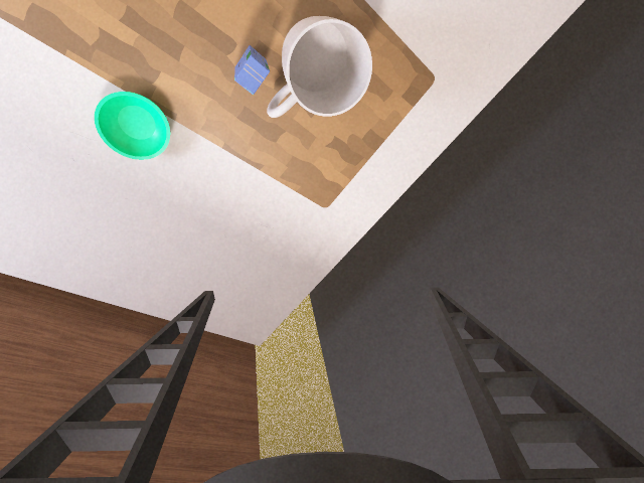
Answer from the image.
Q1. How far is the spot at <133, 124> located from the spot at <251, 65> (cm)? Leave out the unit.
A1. 18.4

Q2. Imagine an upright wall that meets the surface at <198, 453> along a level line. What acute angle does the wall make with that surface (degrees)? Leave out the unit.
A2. 0

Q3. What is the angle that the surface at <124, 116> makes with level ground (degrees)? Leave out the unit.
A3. 1

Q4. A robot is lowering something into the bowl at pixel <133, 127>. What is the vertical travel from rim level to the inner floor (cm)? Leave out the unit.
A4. 1.8

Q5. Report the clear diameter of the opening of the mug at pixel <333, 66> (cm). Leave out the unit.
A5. 8.6

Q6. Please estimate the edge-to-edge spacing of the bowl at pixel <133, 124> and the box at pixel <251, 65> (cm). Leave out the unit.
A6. 10.2

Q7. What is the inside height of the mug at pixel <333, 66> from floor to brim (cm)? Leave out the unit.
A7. 8.4

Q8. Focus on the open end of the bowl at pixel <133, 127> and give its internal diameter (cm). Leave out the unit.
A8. 7.4

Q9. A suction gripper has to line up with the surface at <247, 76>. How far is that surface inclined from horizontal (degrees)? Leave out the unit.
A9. 0

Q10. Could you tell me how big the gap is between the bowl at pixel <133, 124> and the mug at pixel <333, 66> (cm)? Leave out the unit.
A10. 12.4

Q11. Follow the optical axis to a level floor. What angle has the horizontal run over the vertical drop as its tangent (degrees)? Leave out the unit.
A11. 39

